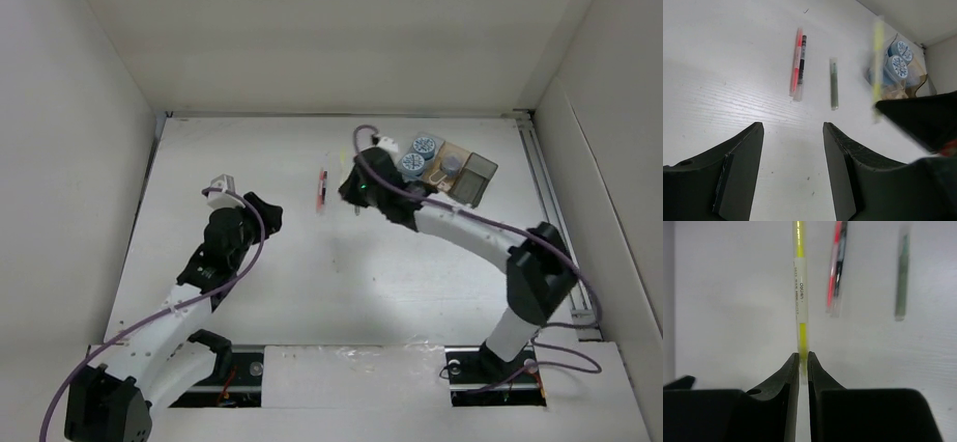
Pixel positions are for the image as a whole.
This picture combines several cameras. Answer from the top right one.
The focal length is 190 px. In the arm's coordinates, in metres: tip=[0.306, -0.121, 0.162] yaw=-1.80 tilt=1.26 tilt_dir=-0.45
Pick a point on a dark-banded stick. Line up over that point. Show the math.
Dark-banded stick: at (801, 65)
Going straight down, the gripper lands at: (734, 144)
Error right in the image ≈ 0.113 m
Error up in the image ≈ 0.157 m
Image right, in the arm's axes = (cos(yaw), sin(yaw)) = (cos(-1.80), sin(-1.80)) = (-0.227, -0.974)
Image up, in the arm's axes = (-sin(yaw), cos(yaw)) = (0.974, -0.227)
Move = error right * image right + error up * image up = 0.113 * (-0.227, -0.974) + 0.157 * (0.974, -0.227) = (0.127, -0.146) m
New position = tip + move = (0.306, -0.121) + (0.127, -0.146) = (0.433, -0.267) m
Distance to move = sqrt(0.127^2 + (-0.146)^2) = 0.194 m
Lined up before moving (within 0.02 m)? 0.194 >= 0.02, so no
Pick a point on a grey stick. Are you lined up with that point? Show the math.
Grey stick: at (834, 82)
Going straight down, the gripper lands at: (734, 144)
Error right in the image ≈ 0.202 m
Error up in the image ≈ 0.145 m
Image right, in the arm's axes = (cos(yaw), sin(yaw)) = (cos(-1.80), sin(-1.80)) = (-0.227, -0.974)
Image up, in the arm's axes = (-sin(yaw), cos(yaw)) = (0.974, -0.227)
Move = error right * image right + error up * image up = 0.202 * (-0.227, -0.974) + 0.145 * (0.974, -0.227) = (0.095, -0.230) m
New position = tip + move = (0.306, -0.121) + (0.095, -0.230) = (0.401, -0.351) m
Distance to move = sqrt(0.095^2 + (-0.230)^2) = 0.249 m
Lined up (within 0.02 m)? 0.249 >= 0.02, so no
